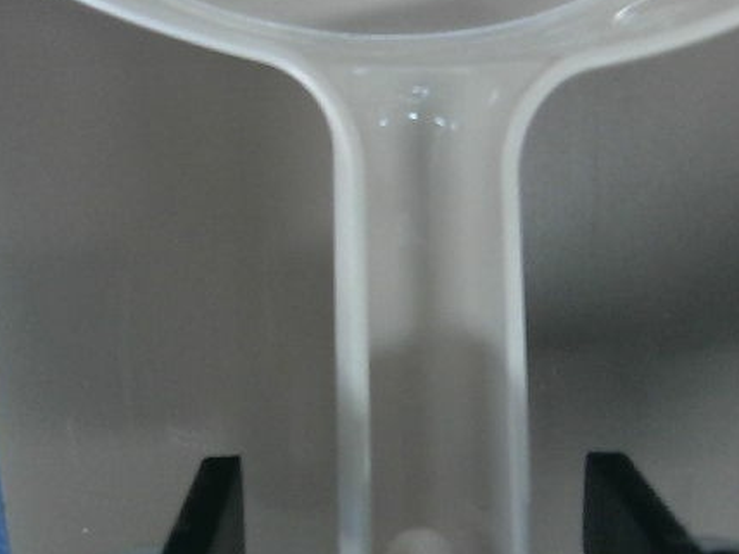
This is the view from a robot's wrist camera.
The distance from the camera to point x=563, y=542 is 22.3 cm.
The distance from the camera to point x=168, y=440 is 20.2 cm.
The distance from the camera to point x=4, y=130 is 18.5 cm.
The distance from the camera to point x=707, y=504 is 22.8 cm.
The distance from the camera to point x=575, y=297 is 21.3 cm.
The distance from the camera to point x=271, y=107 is 19.3 cm.
